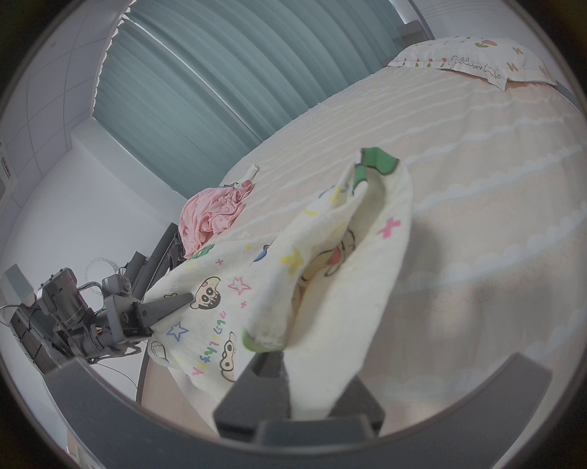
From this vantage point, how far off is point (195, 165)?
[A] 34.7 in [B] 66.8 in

[B]

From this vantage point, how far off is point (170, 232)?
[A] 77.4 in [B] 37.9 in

[A]

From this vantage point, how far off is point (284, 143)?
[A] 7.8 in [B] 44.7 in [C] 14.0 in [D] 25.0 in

[D]

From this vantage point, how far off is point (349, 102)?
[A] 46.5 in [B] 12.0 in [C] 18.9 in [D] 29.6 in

[C]

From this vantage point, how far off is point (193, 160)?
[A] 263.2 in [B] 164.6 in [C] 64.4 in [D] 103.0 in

[C]

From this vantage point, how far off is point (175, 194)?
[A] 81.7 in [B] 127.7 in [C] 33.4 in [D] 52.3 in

[A]

